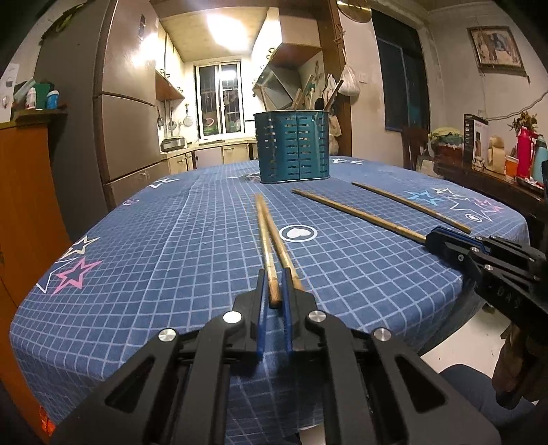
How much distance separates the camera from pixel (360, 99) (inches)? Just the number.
50.1

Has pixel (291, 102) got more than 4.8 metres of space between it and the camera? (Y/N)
N

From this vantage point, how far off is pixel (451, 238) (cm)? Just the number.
12.5

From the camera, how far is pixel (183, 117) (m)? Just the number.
2.806

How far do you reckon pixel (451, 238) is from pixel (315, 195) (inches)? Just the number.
7.6

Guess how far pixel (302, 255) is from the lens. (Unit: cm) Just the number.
16.2

